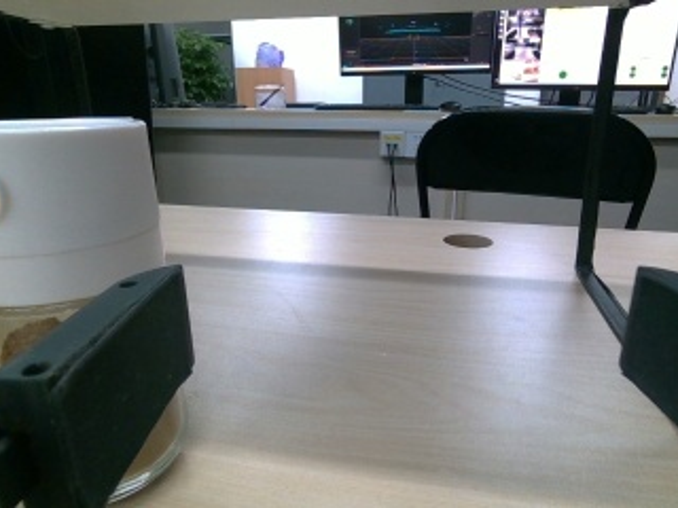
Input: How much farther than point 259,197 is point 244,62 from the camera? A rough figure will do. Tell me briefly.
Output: That's about 111 inches.
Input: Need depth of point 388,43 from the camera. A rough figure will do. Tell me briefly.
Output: Maybe 69 inches.
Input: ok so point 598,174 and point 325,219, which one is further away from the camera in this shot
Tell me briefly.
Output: I think point 325,219.
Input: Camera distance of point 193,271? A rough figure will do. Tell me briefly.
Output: The depth is 15 inches.
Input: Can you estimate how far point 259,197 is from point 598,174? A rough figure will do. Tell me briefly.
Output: I'd say 57 inches.
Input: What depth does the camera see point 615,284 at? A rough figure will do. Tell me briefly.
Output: 14 inches or so.
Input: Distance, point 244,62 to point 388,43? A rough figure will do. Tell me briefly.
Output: Approximately 125 inches.
